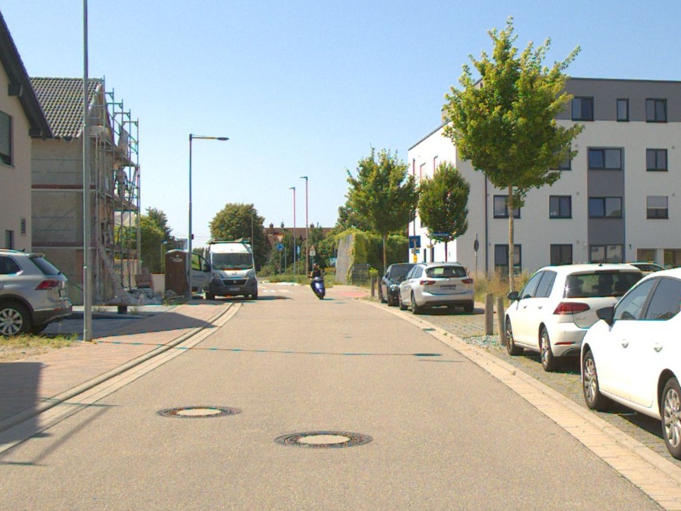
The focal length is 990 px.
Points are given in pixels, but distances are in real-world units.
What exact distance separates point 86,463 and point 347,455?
200cm

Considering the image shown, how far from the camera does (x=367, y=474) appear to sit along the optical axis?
730cm

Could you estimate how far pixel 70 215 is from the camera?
38.3 meters

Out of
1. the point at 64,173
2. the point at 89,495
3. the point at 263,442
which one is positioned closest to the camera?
the point at 89,495

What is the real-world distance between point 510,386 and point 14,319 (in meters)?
10.7

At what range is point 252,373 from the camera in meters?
13.9

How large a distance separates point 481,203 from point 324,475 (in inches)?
2091

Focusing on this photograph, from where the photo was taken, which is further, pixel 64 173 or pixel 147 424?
pixel 64 173

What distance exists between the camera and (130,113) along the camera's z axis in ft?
151

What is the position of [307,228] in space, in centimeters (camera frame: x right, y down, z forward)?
(-258, -205, 7925)

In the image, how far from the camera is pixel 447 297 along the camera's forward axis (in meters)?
28.9

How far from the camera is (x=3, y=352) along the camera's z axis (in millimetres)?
16252

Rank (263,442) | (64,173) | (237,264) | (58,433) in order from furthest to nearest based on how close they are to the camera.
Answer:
(237,264), (64,173), (58,433), (263,442)

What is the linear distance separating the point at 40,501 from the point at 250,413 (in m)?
3.81

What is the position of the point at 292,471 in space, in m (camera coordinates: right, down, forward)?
(-0.35, 1.53, 7.41)

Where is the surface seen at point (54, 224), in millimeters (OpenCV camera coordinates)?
(-10635, -1108, 38150)

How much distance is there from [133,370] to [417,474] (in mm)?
7874

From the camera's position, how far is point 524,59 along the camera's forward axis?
18.2 m

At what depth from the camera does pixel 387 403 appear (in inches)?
430

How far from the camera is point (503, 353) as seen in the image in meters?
16.9

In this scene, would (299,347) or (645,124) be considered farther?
(645,124)

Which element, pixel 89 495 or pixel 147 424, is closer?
pixel 89 495

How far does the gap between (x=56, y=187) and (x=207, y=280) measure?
28.5 feet
